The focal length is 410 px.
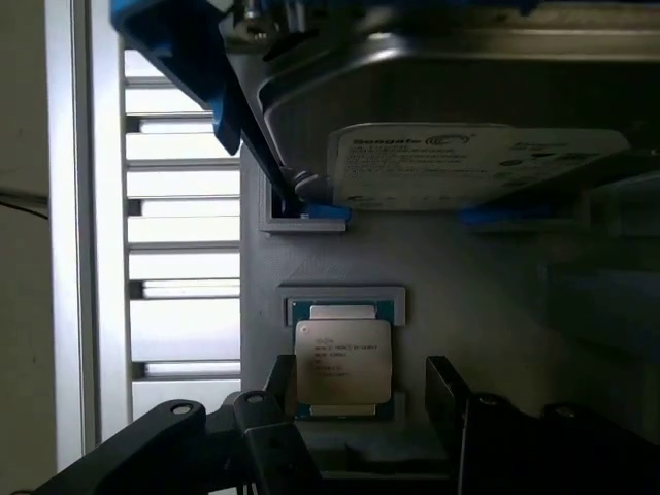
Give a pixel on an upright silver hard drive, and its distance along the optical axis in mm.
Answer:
(474, 166), 98 mm

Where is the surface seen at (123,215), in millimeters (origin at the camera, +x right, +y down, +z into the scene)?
(-99, -18, 193)

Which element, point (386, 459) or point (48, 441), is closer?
point (386, 459)

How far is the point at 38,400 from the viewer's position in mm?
1001

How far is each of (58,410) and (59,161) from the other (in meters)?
0.118

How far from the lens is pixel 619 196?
188 mm

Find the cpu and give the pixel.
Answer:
[342,361]

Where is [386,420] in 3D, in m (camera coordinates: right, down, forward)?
(0.025, 0.074, 0.178)

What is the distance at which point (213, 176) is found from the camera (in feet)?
0.633

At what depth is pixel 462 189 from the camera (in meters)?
0.128

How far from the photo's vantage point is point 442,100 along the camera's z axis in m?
0.058

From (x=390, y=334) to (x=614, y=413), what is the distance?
11.6 cm

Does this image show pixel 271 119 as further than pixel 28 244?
No

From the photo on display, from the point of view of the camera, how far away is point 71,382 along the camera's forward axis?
0.626 feet

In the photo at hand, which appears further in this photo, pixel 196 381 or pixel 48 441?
pixel 48 441

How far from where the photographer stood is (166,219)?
193 millimetres

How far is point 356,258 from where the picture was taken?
188 mm

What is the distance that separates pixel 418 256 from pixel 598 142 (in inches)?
4.48

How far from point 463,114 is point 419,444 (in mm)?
170
